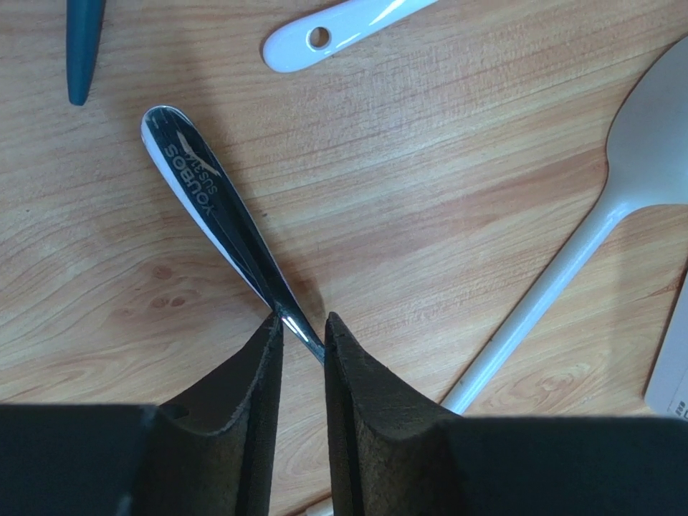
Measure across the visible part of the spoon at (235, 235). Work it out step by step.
Real span ≈ 1.2 cm
Edges: (217, 248), (254, 223)
Span in pixels = √((254 - 217)² + (248 - 223)²) = 45 px
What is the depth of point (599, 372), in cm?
20.3
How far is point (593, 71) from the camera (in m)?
0.128
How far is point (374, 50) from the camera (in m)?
0.114
